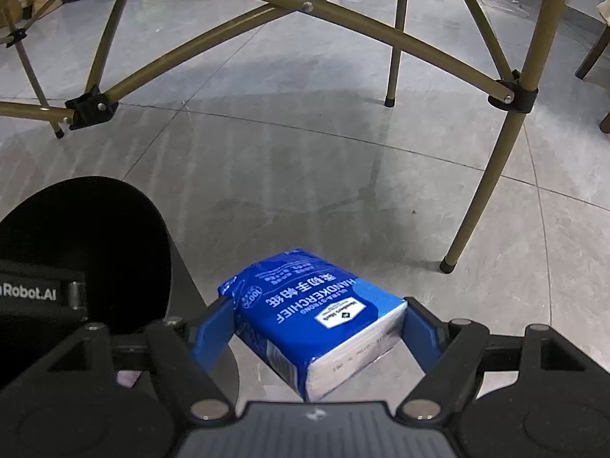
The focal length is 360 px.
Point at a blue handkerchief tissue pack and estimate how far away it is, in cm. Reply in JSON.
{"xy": [312, 315], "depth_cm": 12.2}
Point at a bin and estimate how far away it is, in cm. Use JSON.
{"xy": [74, 247], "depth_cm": 30.6}
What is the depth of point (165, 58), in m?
0.25
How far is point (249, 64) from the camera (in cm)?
90.1
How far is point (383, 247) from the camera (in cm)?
55.6
